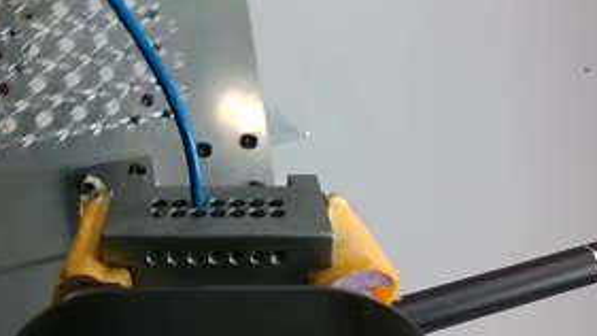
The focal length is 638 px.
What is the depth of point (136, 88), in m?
0.379
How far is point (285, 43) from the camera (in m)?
1.055
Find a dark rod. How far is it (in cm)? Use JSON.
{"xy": [542, 277], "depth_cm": 48.3}
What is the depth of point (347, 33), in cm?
108.0
